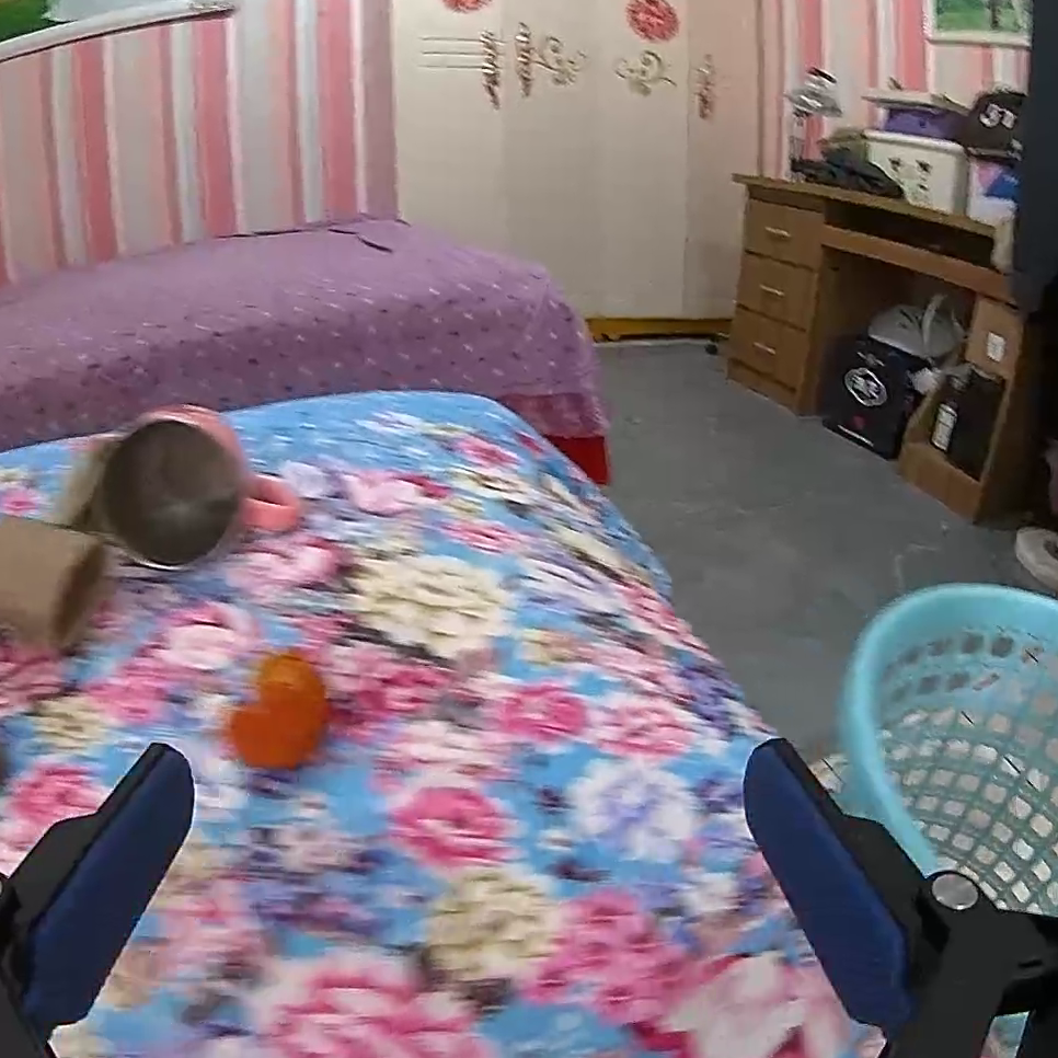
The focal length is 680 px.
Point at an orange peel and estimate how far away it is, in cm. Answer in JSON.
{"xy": [276, 709], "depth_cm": 21.2}
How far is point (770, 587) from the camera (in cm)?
115.0
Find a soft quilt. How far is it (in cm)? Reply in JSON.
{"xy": [466, 1015], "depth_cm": 14.5}
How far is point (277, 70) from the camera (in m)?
2.170
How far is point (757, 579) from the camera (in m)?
1.173
